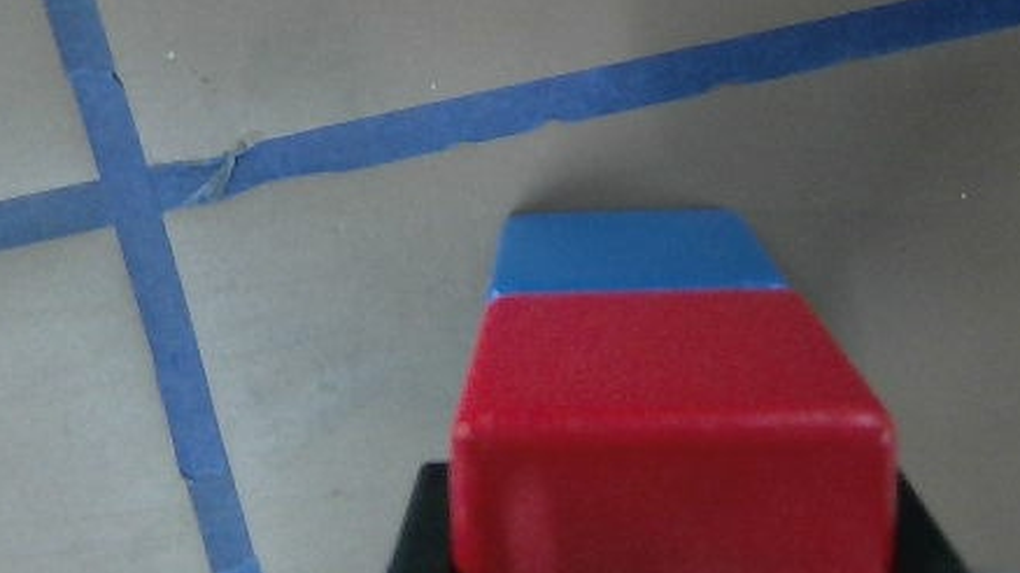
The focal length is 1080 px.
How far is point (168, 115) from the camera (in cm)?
21.8
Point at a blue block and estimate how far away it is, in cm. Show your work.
Location: (634, 252)
Endpoints: (497, 258), (762, 247)
Apparent size = sqrt((762 - 497)^2 + (258 - 247)^2) = 265 px
True size: about 4.7 cm
Depth = focal length * true size / apparent size = 1080 * 4.7 / 265 = 19.2 cm
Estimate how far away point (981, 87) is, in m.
0.22
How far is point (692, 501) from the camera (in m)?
0.12
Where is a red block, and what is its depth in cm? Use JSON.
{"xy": [676, 501], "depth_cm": 12.4}
